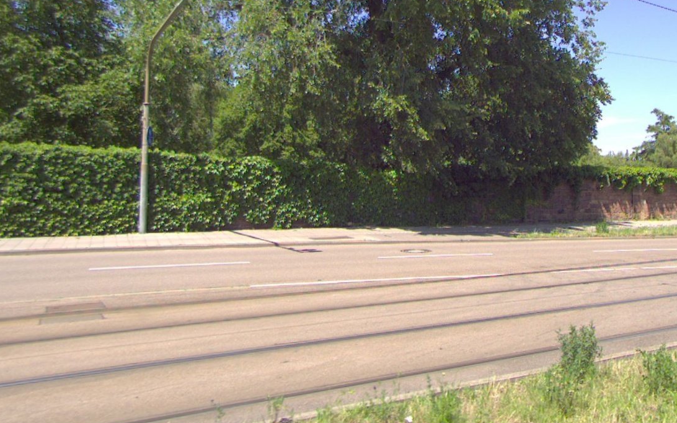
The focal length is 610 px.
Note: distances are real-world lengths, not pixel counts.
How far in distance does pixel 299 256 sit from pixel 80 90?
568 inches

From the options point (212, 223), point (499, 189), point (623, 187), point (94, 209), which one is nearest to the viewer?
point (94, 209)

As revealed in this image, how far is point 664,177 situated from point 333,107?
19.2 meters

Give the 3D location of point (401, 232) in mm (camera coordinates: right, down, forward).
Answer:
(1861, 587, 17757)

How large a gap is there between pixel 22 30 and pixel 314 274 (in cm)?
1902

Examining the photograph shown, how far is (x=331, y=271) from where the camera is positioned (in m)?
11.0

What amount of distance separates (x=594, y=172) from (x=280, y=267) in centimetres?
2026

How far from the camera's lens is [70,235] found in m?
16.2

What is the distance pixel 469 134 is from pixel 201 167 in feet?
31.8

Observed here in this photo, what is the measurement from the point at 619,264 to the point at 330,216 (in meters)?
11.4

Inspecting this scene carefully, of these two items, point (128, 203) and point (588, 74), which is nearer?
point (128, 203)

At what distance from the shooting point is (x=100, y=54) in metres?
24.6

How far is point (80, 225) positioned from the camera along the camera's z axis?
18.3 m

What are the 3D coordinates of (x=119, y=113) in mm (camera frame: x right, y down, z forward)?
(-8929, -3927, 26193)

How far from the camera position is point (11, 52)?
24395 mm

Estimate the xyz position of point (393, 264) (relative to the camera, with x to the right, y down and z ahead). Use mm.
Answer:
(1094, 978, 11867)

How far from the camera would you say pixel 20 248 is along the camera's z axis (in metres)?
14.1

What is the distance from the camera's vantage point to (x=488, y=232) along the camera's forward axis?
18292 mm

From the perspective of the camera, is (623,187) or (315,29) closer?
(315,29)

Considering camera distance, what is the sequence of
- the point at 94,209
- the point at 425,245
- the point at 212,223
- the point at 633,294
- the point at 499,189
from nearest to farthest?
1. the point at 633,294
2. the point at 425,245
3. the point at 94,209
4. the point at 212,223
5. the point at 499,189

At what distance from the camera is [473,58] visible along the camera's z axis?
18.6 metres

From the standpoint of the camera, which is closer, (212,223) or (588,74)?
(212,223)

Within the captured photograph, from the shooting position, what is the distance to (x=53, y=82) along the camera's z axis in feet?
85.6
